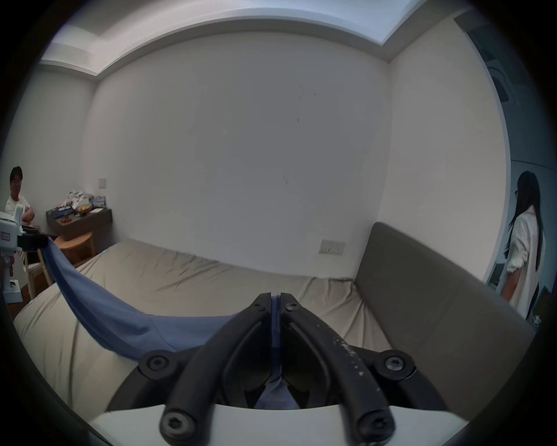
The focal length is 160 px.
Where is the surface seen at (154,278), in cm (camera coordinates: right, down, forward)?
(-75.1, 33.2, 77.5)

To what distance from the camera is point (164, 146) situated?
910 mm

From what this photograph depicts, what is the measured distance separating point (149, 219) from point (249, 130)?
1.024m

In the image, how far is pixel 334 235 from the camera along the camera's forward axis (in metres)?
1.067

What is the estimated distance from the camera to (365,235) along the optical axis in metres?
1.063

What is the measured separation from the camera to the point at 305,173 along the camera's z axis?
0.967 m

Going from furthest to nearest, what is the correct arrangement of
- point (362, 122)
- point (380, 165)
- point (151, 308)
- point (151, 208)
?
point (151, 208)
point (380, 165)
point (362, 122)
point (151, 308)

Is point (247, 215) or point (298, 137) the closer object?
point (298, 137)

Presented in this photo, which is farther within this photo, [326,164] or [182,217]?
[182,217]

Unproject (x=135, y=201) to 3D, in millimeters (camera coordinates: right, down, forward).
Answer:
(-1187, -181, 1016)

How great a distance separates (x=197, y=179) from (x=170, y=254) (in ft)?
1.974

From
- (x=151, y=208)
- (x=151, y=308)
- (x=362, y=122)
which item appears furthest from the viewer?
(x=151, y=208)

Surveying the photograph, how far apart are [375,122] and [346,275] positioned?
1128 mm

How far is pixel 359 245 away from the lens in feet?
3.556

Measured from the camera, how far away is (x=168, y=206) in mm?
1027

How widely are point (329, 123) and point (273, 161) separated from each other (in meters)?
0.438

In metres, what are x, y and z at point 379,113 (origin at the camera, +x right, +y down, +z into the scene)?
(0.699, -0.761, 0.839)

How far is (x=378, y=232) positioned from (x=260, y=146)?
2.970 feet

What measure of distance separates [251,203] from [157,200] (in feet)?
2.427

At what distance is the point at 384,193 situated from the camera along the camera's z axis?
97.1 centimetres

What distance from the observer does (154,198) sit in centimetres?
101.1

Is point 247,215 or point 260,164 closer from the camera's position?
point 260,164

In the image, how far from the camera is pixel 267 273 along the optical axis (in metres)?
1.103
